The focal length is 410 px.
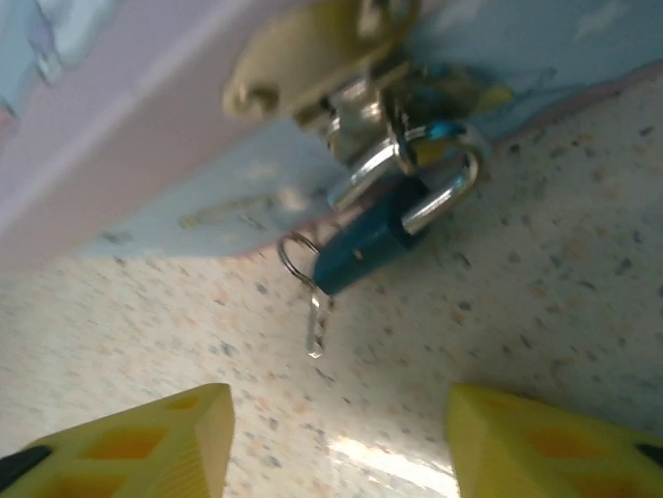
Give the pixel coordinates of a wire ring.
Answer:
[295, 254]

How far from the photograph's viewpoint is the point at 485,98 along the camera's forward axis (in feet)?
0.208

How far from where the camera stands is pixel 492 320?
9.1 cm

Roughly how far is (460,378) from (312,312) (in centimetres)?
4.5

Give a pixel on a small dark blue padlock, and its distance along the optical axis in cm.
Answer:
(368, 247), 8.1 cm

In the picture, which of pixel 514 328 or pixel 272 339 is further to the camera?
pixel 272 339

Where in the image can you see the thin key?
(317, 324)

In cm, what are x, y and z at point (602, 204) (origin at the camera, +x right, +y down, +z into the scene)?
(5.4, -1.0, 8.0)

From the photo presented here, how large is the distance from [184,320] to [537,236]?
0.394 ft

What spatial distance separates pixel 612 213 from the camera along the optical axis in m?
0.079

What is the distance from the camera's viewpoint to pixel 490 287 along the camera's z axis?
0.301ft

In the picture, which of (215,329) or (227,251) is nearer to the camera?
(227,251)

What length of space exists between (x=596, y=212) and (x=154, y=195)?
8.3 cm

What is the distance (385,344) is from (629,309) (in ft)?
0.175

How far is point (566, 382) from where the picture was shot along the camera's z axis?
3.28 inches

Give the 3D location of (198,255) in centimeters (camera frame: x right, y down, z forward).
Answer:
(-3.8, 0.1, 11.5)

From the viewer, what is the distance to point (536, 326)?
86 millimetres

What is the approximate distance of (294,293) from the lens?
0.122m

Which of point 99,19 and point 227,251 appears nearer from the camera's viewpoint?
point 99,19

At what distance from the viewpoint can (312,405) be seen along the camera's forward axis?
0.118m
